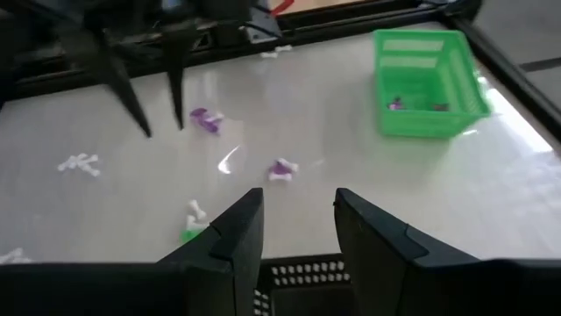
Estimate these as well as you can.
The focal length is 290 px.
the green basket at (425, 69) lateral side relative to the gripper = right
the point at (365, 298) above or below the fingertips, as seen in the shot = below
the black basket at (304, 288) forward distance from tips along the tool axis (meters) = 0.104
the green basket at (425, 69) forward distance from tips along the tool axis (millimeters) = 329
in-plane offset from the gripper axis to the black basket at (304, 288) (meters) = 0.013 to the right / 0.149 down
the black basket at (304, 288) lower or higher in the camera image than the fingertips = lower
